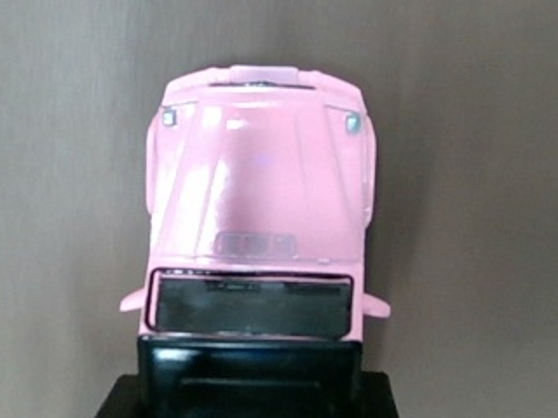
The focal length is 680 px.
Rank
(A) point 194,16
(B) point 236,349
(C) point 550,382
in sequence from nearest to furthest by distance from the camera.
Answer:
1. (B) point 236,349
2. (A) point 194,16
3. (C) point 550,382

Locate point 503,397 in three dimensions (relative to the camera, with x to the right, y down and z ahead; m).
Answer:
(0.060, 0.051, 0.184)

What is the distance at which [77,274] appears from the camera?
0.174 meters

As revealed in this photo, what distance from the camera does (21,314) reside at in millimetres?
176

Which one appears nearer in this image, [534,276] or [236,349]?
[236,349]

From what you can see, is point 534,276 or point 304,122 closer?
point 304,122

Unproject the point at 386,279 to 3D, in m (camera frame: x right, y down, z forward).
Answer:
(0.028, 0.018, 0.177)

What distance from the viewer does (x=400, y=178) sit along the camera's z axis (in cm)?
17.2

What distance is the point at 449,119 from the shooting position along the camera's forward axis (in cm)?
16.9

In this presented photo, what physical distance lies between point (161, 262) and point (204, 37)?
0.058 meters

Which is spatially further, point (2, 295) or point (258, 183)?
point (2, 295)

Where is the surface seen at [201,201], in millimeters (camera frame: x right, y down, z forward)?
(-16, -2, 139)

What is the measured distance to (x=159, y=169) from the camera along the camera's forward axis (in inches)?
5.65

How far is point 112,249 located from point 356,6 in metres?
0.086

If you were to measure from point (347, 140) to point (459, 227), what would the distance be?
0.161ft

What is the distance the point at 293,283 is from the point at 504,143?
2.82 inches

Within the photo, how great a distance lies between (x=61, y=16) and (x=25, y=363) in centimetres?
8.9

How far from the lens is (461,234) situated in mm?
175

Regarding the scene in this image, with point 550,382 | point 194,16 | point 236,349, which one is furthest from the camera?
point 550,382

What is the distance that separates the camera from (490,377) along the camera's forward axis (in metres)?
0.183

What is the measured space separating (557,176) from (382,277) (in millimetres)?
52

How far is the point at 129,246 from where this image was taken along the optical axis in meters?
0.173

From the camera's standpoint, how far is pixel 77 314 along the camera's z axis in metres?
0.177
